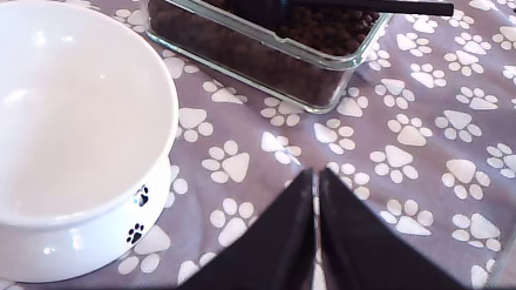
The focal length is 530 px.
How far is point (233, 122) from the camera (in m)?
0.369
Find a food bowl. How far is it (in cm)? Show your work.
Pixel: (38, 135)
Edge pixels: (46, 0), (46, 282)
Size in pixels = 282 - 0 = 282 px
Actual size ≈ 15.1 cm
Depth = focal length * actual size / size in pixels = 530 * 15.1 / 282 = 28.4 cm
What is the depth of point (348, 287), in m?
0.089
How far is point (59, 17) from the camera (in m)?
0.303
